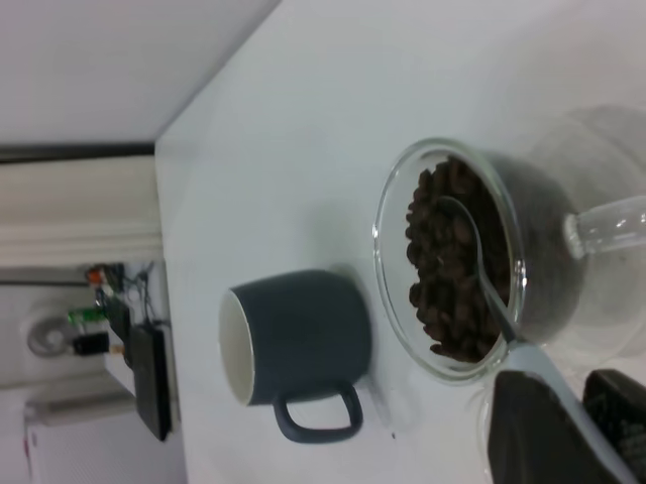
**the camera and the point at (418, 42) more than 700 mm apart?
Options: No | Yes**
No

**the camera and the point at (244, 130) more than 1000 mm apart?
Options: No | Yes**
No

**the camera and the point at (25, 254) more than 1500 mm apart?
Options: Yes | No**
No

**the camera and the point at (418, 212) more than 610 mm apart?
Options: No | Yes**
No

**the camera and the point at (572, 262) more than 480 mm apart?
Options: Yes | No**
No

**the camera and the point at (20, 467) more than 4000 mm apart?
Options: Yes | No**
No

